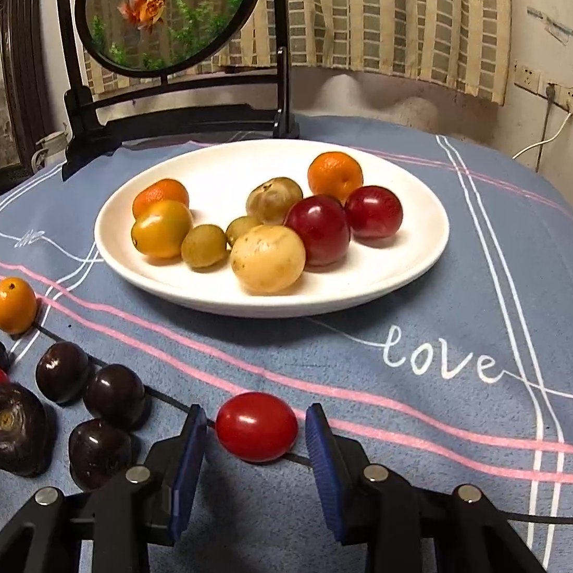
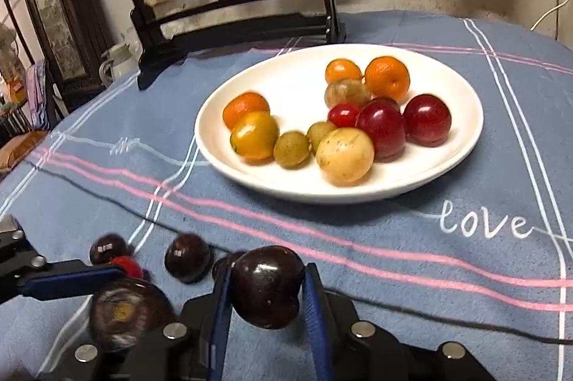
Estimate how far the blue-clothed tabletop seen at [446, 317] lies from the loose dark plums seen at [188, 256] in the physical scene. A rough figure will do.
152 mm
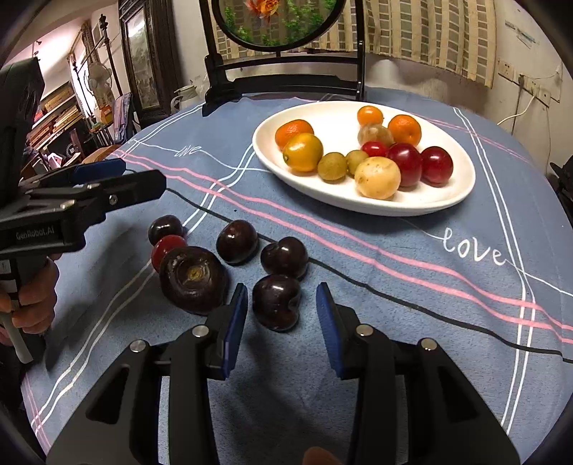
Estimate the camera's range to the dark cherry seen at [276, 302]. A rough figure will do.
113 mm
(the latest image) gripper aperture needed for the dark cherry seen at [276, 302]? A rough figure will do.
26 mm
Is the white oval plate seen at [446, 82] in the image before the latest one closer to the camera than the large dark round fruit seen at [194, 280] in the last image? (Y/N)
N
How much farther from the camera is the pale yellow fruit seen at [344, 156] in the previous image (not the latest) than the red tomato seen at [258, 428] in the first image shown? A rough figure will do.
76 mm
